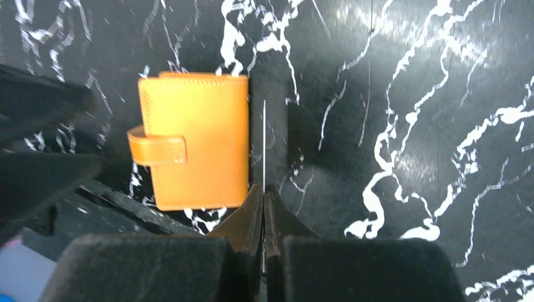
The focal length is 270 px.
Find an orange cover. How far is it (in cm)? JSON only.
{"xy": [189, 143], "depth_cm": 20.4}
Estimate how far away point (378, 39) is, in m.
0.18
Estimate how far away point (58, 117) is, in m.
0.13
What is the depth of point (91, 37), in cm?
23.9
